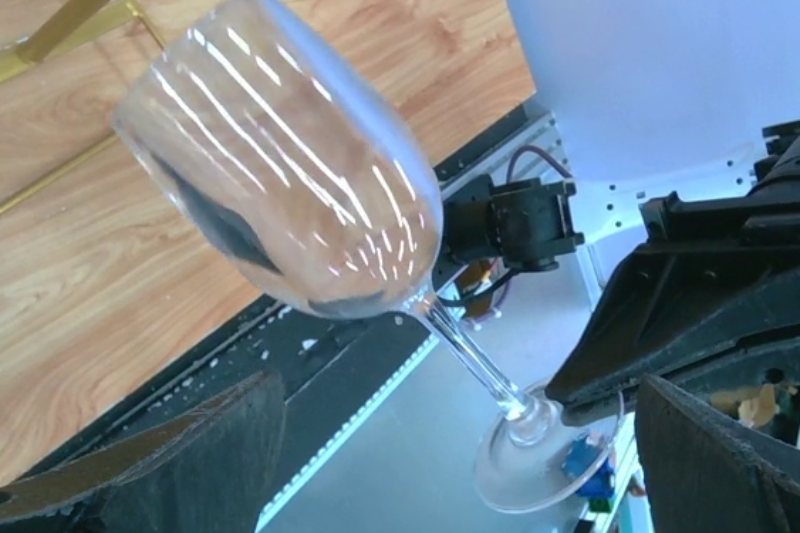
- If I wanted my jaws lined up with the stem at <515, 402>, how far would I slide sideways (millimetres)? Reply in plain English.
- Seen from the wrist camera, the stem at <515, 402> is offset from the fingertips by 21 mm right.
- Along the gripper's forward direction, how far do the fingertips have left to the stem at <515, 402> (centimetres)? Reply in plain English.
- Along the tool axis, the stem at <515, 402> sits beyond the tool tip by 3.7 cm.
